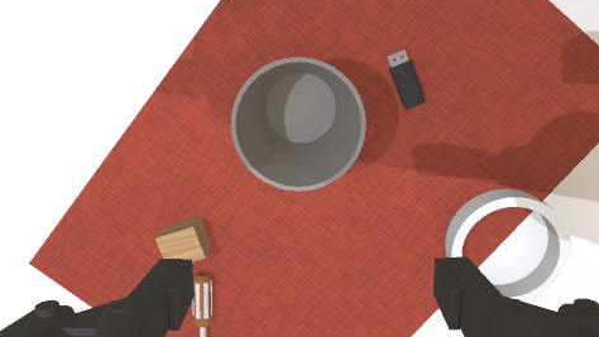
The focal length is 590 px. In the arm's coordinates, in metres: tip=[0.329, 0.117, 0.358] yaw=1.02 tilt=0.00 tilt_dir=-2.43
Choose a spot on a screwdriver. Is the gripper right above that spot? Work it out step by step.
Screwdriver: at (202, 316)
Going straight down, the gripper lands at: (313, 108)
Error right in the image ≈ -0.095 m
Error up in the image ≈ -0.171 m
Image right, in the arm's axes = (cos(yaw), sin(yaw)) = (cos(1.02), sin(1.02)) = (0.523, 0.852)
Image up, in the arm's axes = (-sin(yaw), cos(yaw)) = (-0.852, 0.523)
Move = error right × image right + error up × image up = -0.095 × (0.523, 0.852) + (-0.171) × (-0.852, 0.523) = (0.096, -0.170) m
Target = tip + move = (0.329, 0.117) + (0.096, -0.170) = (0.425, -0.053) m
Distance to move = √(0.096² + (-0.170)²) = 0.195 m
Lined up (within 0.02 m)? 0.195 ≥ 0.02, so no
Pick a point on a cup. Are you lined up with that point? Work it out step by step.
Cup: at (298, 124)
Going straight down, the gripper lands at: (313, 108)
Error right in the image ≈ -0.012 m
Error up in the image ≈ -0.012 m
Image right, in the arm's axes = (cos(yaw), sin(yaw)) = (cos(1.02), sin(1.02)) = (0.523, 0.852)
Image up, in the arm's axes = (-sin(yaw), cos(yaw)) = (-0.852, 0.523)
Move = error right × image right + error up × image up = -0.012 × (0.523, 0.852) + (-0.012) × (-0.852, 0.523) = (0.004, -0.017) m
Target = tip + move = (0.329, 0.117) + (0.004, -0.017) = (0.333, 0.100) m
Distance to move = √(0.004² + (-0.017)²) = 0.017 m
Lined up (within 0.02 m)? 0.017 < 0.02, so yes
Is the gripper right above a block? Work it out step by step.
Block: at (183, 240)
Going straight down, the gripper lands at: (313, 108)
Error right in the image ≈ -0.103 m
Error up in the image ≈ -0.100 m
Image right, in the arm's axes = (cos(yaw), sin(yaw)) = (cos(1.02), sin(1.02)) = (0.523, 0.852)
Image up, in the arm's axes = (-sin(yaw), cos(yaw)) = (-0.852, 0.523)
Move = error right × image right + error up × image up = -0.103 × (0.523, 0.852) + (-0.100) × (-0.852, 0.523) = (0.031, -0.140) m
Target = tip + move = (0.329, 0.117) + (0.031, -0.140) = (0.360, -0.023) m
Distance to move = √(0.031² + (-0.140)²) = 0.143 m
Lined up (within 0.02 m)? 0.143 ≥ 0.02, so no
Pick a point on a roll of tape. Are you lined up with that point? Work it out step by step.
Roll of tape: at (552, 250)
Going straight down, the gripper lands at: (313, 108)
Error right in the image ≈ 0.191 m
Error up in the image ≈ -0.116 m
Image right, in the arm's axes = (cos(yaw), sin(yaw)) = (cos(1.02), sin(1.02)) = (0.523, 0.852)
Image up, in the arm's axes = (-sin(yaw), cos(yaw)) = (-0.852, 0.523)
Move = error right × image right + error up × image up = 0.191 × (0.523, 0.852) + (-0.116) × (-0.852, 0.523) = (0.199, 0.102) m
Target = tip + move = (0.329, 0.117) + (0.199, 0.102) = (0.528, 0.219) m
Distance to move = √(0.199² + 0.102²) = 0.224 m
Lined up (within 0.02 m)? 0.224 ≥ 0.02, so no
